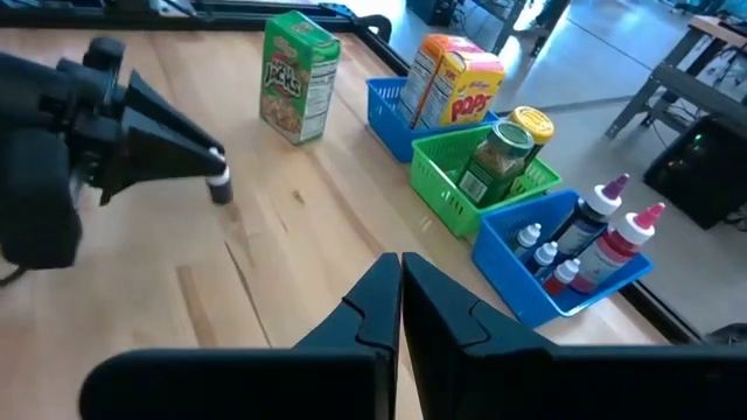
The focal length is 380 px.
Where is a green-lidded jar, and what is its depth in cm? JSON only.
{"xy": [494, 167], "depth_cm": 37.7}
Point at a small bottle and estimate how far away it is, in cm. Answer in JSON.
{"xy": [615, 246], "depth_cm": 34.7}
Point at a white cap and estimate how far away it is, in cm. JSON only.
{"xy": [528, 237], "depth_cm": 38.0}
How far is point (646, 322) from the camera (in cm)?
39.7
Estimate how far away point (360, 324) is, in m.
0.07
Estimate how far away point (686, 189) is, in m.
2.26
